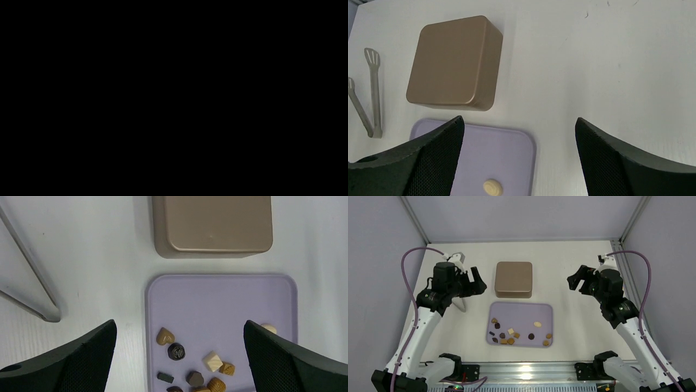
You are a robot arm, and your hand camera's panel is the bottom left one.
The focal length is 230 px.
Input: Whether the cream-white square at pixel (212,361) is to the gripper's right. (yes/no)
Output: yes
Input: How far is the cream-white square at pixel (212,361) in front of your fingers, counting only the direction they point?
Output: About 3.2 inches along the axis.
